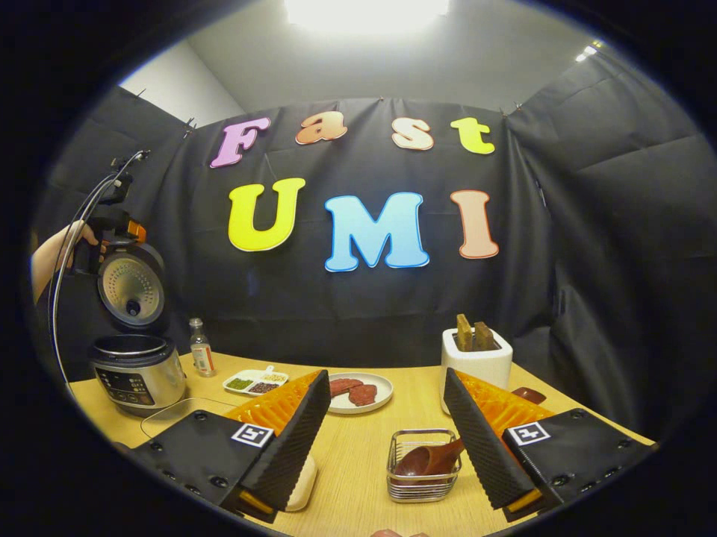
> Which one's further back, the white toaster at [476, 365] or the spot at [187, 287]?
The spot at [187, 287], by depth.
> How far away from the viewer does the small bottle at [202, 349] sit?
53.6 centimeters from the camera.
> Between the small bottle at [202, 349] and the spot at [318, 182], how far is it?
roughly 74.1 centimeters
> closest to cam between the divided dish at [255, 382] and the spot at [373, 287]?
The divided dish at [255, 382].
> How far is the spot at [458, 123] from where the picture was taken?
91.0 centimeters.
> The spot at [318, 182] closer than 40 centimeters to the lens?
no
